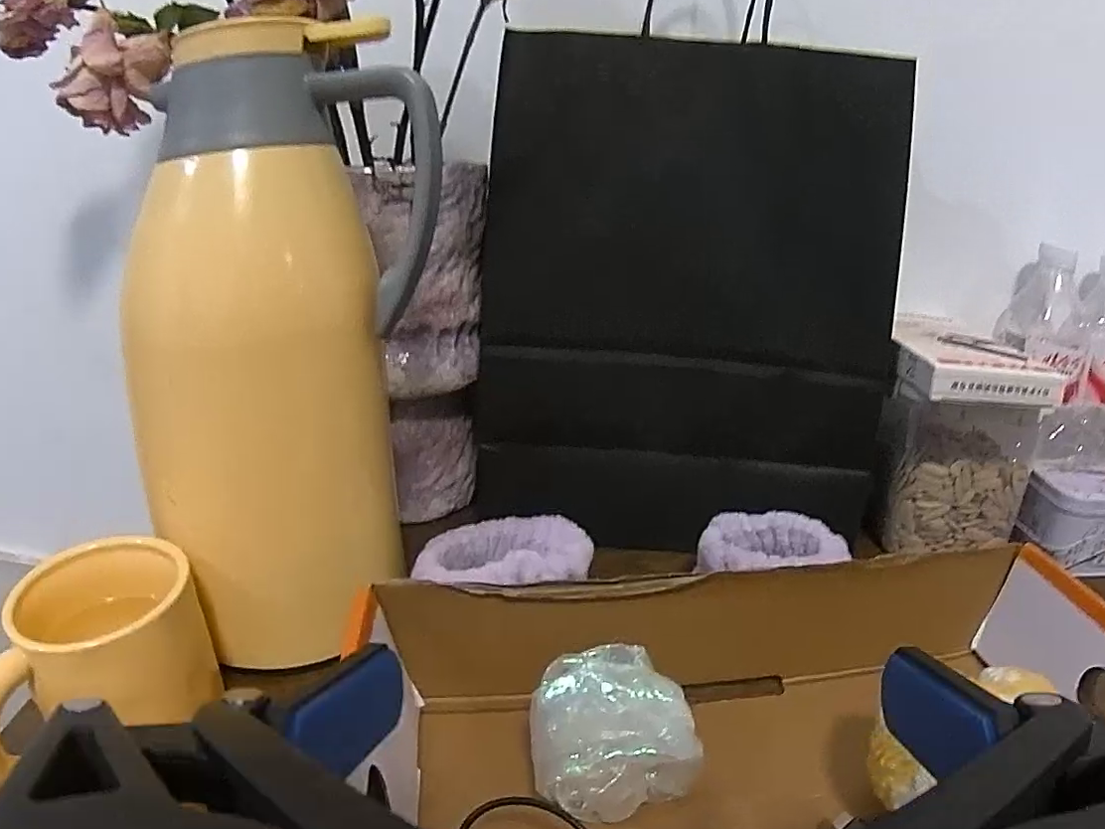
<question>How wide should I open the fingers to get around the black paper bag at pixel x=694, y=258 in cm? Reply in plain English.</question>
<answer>I'd estimate 25.2cm.</answer>
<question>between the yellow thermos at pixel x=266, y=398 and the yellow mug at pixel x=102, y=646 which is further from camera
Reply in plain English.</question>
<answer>Probably the yellow thermos.</answer>
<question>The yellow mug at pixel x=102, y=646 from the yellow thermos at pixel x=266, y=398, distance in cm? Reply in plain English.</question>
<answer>Close to 12.9cm.</answer>
